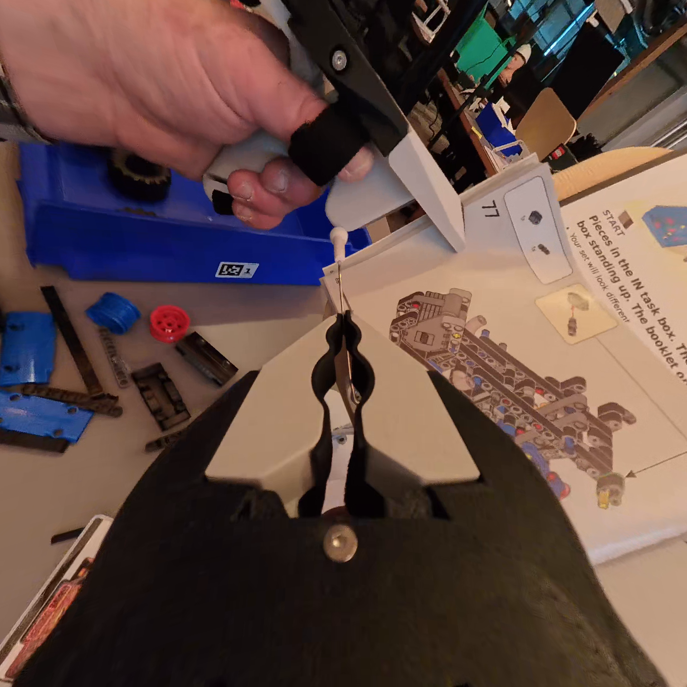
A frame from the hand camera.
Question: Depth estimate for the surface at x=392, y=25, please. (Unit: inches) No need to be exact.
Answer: about 71 inches

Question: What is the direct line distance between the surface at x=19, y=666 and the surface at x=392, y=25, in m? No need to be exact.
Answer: about 2.77 meters

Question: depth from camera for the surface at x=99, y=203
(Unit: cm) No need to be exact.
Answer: about 29 centimeters

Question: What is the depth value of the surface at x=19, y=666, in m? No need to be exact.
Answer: about 0.16 meters

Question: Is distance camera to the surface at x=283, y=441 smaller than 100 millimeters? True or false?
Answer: true

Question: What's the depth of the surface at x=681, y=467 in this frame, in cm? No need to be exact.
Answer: about 12 centimeters

